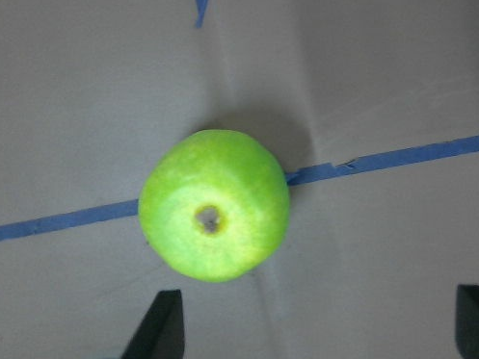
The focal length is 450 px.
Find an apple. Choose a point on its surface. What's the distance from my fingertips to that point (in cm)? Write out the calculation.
Where the fingertips would meet: at (316, 296), depth ≈ 16.0 cm
Apple: at (214, 203), depth ≈ 21.2 cm
Ahead = object depth − fingertip depth = 21.2 − 16.0 = 5.2 cm
Right of the fingertips ≈ -4.4 cm
Down from the fingertips ≈ -2.5 cm
Straight-line distance = √(ahead² + right² + down²) = √(5.2² + (-4.4)² + (-2.5)²) = 7.3 cm
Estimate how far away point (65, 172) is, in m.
0.276
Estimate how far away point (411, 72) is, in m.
0.259
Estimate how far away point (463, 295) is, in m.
0.140
